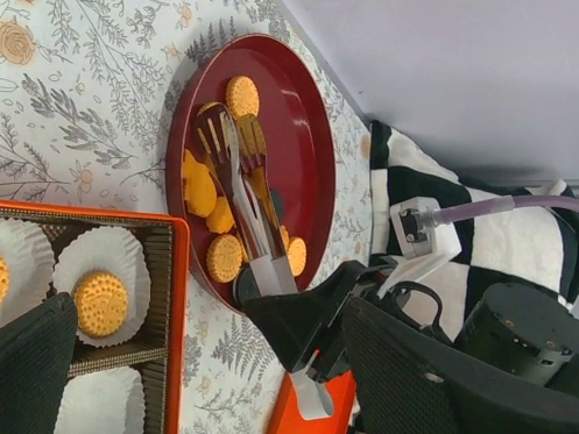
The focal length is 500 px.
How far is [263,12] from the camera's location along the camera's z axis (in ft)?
1.88

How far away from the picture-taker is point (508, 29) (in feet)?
2.03

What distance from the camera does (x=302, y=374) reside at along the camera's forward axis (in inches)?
15.63

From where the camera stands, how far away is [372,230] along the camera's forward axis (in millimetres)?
871

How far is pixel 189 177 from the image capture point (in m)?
0.45

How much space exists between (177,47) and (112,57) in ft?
0.27

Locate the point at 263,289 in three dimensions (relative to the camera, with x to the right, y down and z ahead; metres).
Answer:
(-0.024, 0.066, 0.456)

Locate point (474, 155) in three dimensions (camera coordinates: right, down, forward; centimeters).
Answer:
(32.3, -10.8, 94.6)

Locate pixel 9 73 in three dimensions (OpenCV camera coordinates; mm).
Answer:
(-186, -96, 314)

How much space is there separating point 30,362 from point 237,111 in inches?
16.88

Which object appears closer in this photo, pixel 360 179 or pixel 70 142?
pixel 70 142

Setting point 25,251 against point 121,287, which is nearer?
point 25,251

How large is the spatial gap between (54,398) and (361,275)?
0.27m

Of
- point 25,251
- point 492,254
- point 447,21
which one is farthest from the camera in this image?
point 492,254

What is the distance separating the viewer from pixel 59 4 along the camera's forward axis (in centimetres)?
34.7

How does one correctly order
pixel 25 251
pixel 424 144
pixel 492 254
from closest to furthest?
1. pixel 25 251
2. pixel 492 254
3. pixel 424 144

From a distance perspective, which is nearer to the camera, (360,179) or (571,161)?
(360,179)

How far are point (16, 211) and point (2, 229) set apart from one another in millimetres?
30

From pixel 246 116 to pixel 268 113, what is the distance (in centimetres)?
7.1

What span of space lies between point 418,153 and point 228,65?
0.47 meters

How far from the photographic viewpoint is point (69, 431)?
349 mm

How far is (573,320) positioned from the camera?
0.31 meters

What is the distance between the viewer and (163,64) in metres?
0.44
